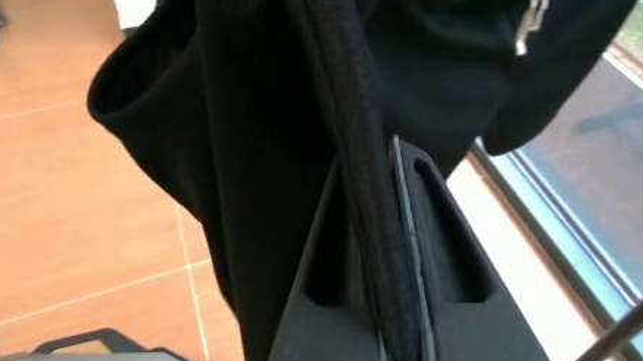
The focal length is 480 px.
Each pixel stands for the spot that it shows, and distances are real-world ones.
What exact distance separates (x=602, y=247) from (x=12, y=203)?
1.696 meters

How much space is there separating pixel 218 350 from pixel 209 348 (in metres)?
0.022

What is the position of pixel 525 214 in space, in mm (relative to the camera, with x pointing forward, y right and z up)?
(1348, 603, -99)

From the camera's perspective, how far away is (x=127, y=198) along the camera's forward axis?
1.431 m

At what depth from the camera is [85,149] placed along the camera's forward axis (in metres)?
1.556

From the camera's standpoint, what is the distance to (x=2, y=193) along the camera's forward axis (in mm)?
1447

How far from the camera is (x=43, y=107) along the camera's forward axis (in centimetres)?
168.4

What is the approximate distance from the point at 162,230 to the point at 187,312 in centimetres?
26.9

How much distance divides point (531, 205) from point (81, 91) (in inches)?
61.87

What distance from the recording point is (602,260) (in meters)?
1.224

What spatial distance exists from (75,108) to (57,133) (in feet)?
0.407

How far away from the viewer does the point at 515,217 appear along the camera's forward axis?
1358mm

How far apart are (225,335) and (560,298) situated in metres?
0.864

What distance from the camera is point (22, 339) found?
1.162 meters

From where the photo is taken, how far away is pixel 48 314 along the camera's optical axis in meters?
1.199

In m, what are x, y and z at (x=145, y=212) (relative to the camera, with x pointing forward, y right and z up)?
(1.400, -0.509, -0.094)

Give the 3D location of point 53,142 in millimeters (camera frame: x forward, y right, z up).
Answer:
(1579, -874, 125)

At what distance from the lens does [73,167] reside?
1.510 meters
